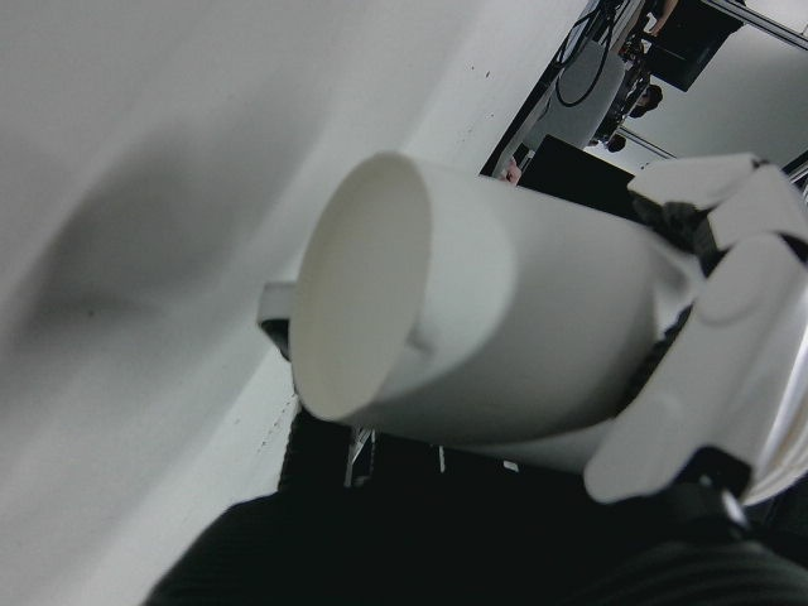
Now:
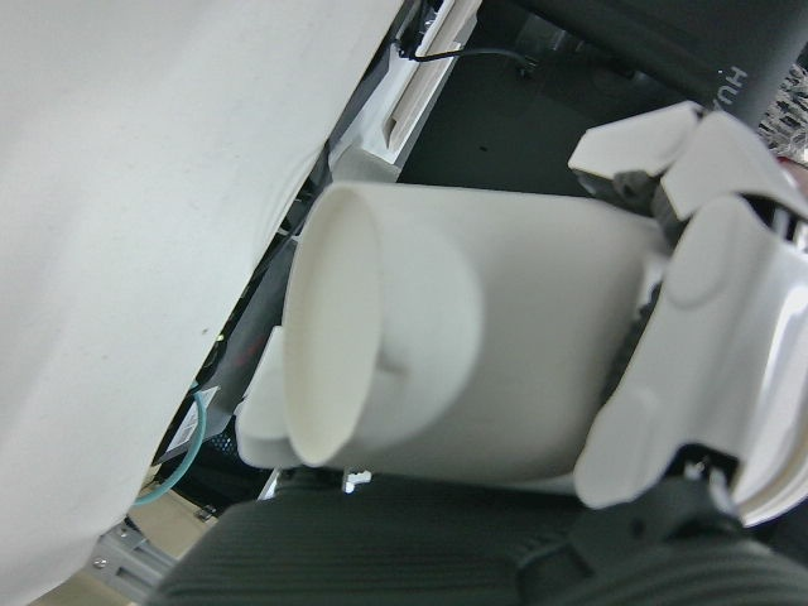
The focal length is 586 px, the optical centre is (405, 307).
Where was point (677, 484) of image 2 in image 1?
on the gripper
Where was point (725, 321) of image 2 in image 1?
moved
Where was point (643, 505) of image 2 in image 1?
on the gripper
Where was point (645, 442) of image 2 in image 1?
moved
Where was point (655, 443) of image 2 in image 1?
moved
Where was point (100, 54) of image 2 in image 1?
out of view
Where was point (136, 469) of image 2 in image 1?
out of view
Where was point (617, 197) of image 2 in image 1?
on the gripper
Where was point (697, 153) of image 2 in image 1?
moved
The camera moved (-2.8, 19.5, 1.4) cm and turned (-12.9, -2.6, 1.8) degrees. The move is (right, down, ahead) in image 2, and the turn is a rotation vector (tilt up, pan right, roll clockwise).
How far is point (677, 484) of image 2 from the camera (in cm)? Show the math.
Same point in image 1: it moves with the camera, so can't triangulate
Depth by eye ~ 7.5 cm
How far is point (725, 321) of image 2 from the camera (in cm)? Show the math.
Same point in image 1: it moved, so can't triangulate
Depth by eye ~ 7.9 cm
